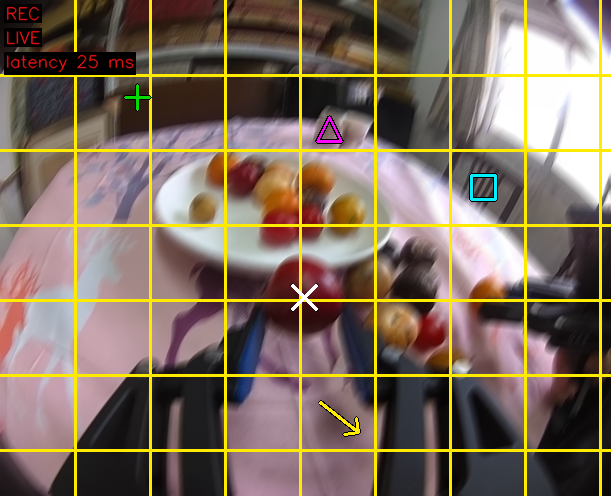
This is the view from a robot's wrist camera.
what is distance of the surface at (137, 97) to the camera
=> about 0.720 metres
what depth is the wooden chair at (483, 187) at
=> about 0.741 metres
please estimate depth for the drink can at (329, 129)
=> about 0.476 metres
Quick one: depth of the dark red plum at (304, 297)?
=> about 0.102 metres
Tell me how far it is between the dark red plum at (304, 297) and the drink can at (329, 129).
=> about 0.480 metres
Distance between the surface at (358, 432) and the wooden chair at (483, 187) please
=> about 1.032 metres
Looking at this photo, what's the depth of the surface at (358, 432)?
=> about 0.113 metres
